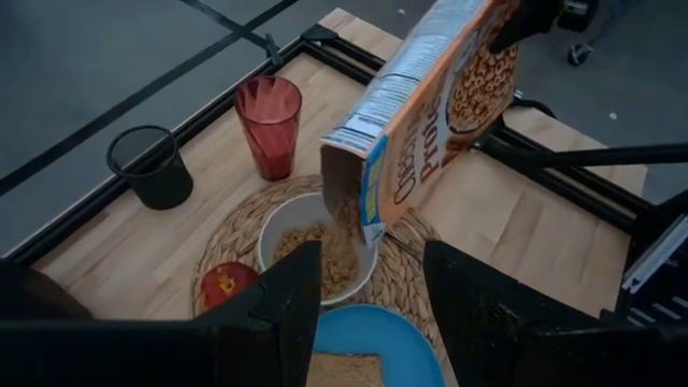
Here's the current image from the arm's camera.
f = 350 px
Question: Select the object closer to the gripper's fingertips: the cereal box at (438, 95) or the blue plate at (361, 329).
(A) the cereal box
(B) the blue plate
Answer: (A) the cereal box

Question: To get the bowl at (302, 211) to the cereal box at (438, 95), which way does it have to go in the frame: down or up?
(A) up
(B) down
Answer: (A) up

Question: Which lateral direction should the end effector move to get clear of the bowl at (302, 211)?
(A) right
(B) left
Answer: (A) right

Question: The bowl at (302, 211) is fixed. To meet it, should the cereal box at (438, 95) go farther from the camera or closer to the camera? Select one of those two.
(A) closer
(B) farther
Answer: (B) farther

